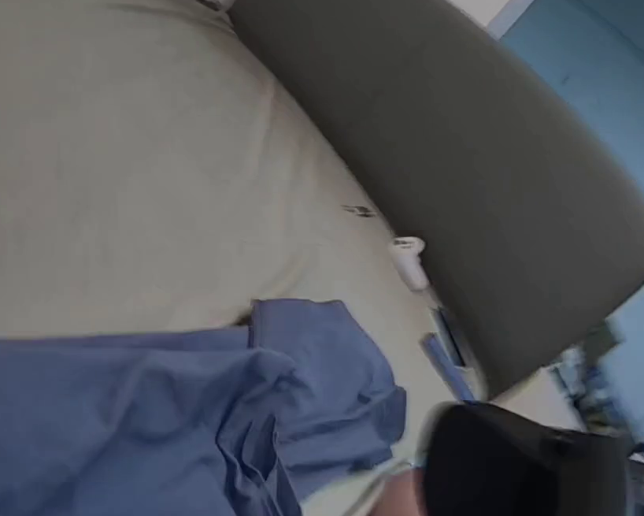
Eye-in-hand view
Is point 459,454 further away from the camera than point 87,19? (Y/N) N
the depth at point 72,257? A rough figure will do. Tell me briefly. 0.30 metres or so.
Can you measure point 257,211 to point 459,454? A rough figure will do. Tell me briefly. roughly 0.53 metres
depth from camera for point 279,249
A rough figure will do. Tell me briefly. Depth: 0.57 metres.
Find the distance between point 125,196 and the camera. A rough figure will do. Tell me briefly. 0.40 metres from the camera.
what depth is point 199,168 at
A rough figure will do. Tell me briefly. Estimated at 0.54 metres.
Can you tell if point 257,211 is more than 0.24 metres away from the camera? (Y/N) Y
distance point 72,257 and point 87,19
A rough figure will do. Tell me briefly. Roughly 0.52 metres in a straight line.
